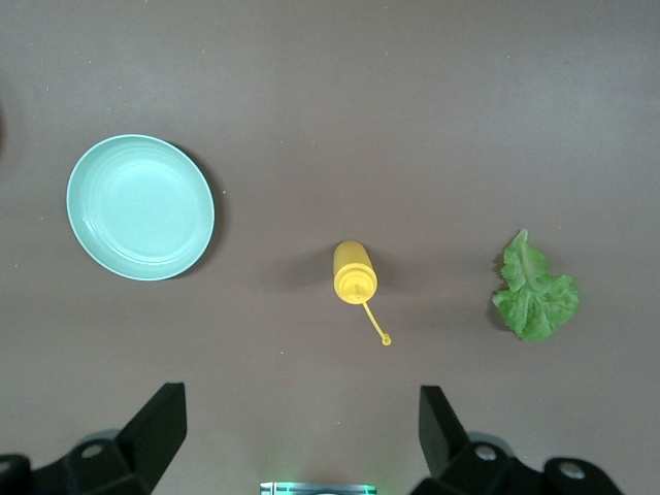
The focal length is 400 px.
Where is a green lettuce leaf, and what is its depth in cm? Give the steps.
Location: (535, 294)
Endpoints: (501, 316), (548, 272)
Span in pixels = sqrt((548 - 501)^2 + (316 - 272)^2) = 64 px
Real span ≈ 9.1 cm
Distance = focal length * real span / span in pixels = 400 * 9.1 / 64 = 56.9 cm
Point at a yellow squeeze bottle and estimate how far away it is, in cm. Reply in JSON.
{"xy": [355, 273], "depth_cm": 43.3}
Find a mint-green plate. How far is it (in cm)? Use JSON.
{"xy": [140, 206], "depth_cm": 55.4}
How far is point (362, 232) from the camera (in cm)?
56.9
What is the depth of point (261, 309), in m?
0.60
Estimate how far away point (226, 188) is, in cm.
55.4
